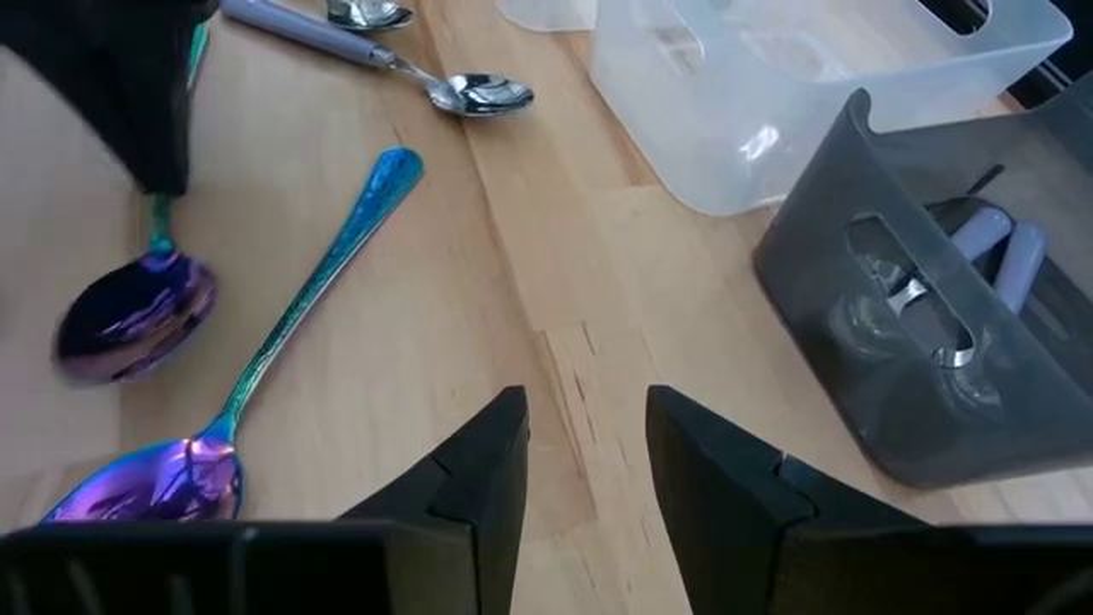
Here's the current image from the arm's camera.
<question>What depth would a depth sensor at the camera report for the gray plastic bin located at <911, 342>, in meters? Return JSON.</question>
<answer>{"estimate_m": 0.181}</answer>
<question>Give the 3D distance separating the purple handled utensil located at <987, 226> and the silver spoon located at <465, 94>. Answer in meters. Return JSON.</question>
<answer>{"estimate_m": 0.272}</answer>
